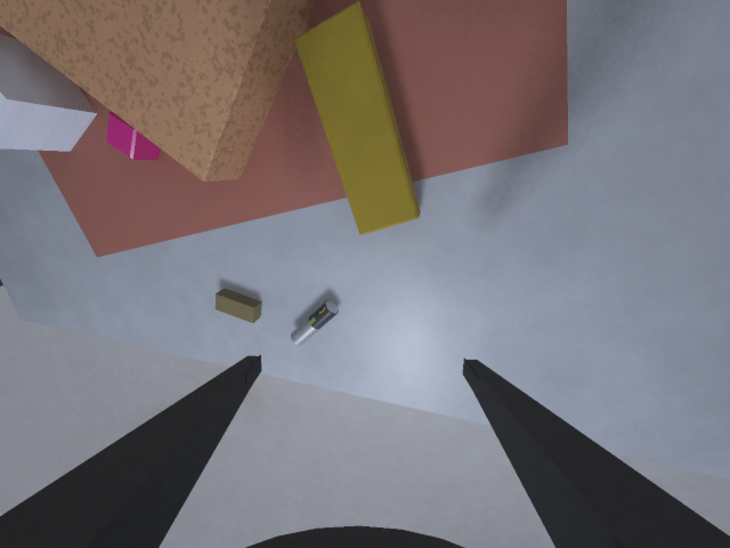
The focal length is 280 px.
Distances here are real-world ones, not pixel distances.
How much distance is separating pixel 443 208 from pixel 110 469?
190 mm

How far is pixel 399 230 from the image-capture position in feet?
0.651

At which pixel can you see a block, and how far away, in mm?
(130, 139), 197 mm

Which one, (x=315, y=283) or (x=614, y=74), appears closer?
(x=614, y=74)

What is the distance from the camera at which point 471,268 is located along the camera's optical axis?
0.196 meters

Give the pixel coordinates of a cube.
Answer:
[38,102]

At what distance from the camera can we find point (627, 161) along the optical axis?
0.507 ft

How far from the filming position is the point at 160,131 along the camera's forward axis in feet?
0.568

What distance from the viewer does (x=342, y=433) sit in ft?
4.717

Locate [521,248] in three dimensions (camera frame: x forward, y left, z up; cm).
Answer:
(18.3, -10.4, 1.7)

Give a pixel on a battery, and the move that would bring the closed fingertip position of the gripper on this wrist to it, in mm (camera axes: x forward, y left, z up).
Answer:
(314,322), offset (86, 41, 6)

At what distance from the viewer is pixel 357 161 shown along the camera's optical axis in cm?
16.1

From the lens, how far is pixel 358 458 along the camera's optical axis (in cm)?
147.7

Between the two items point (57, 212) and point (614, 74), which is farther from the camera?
point (57, 212)

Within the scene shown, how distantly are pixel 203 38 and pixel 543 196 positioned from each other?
0.212 metres

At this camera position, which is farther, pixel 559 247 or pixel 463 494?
pixel 463 494

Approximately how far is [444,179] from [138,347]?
2.014 m

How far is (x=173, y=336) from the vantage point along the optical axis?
0.297 metres

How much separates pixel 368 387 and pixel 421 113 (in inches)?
8.81

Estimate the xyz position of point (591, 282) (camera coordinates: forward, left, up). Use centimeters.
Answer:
(18.1, -14.8, -0.6)
